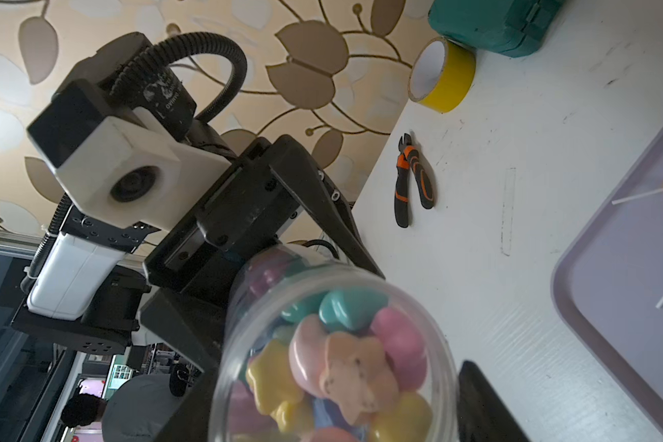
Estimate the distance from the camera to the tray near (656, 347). 22.8 centimetres.
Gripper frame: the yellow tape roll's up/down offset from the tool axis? 1.5 centimetres up.
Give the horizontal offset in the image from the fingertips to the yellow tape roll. 14.9 centimetres right.
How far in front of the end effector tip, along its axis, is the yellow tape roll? 40.8 centimetres.
